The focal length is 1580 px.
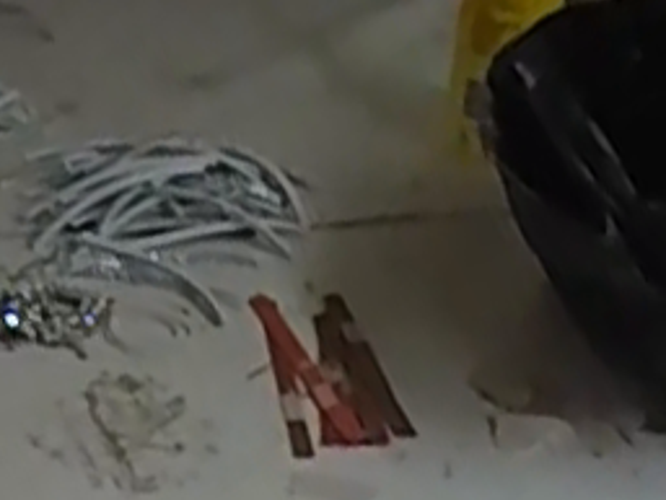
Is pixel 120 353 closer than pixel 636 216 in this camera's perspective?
No

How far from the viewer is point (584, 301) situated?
711 mm

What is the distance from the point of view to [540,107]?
79.6 centimetres

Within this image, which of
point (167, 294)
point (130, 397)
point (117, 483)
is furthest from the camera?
point (167, 294)

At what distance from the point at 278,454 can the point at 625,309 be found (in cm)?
17.0

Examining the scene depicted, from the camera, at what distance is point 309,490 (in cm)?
69.6

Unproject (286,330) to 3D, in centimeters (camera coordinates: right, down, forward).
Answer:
(-2.4, 4.2, 82.3)

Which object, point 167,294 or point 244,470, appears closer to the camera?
point 244,470

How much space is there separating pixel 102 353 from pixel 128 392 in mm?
32

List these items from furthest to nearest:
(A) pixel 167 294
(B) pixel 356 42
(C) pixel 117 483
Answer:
1. (B) pixel 356 42
2. (A) pixel 167 294
3. (C) pixel 117 483

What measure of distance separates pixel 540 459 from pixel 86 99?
553 mm

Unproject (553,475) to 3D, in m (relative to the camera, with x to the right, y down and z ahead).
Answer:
(0.100, 0.103, 0.716)

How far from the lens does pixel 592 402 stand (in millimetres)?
778

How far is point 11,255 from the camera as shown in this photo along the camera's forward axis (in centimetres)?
87.9

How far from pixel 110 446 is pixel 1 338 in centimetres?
11.2

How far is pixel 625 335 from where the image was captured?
0.702 meters

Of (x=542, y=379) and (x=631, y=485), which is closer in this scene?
(x=631, y=485)

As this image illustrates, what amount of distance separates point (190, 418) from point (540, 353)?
0.186 meters

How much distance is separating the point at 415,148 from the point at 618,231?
35.5 cm

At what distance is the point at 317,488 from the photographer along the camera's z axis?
27.62 inches

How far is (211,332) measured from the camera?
82.1cm

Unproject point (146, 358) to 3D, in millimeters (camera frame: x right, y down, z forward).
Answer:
(-94, 55, 790)

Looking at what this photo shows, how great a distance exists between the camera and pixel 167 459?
0.709 m
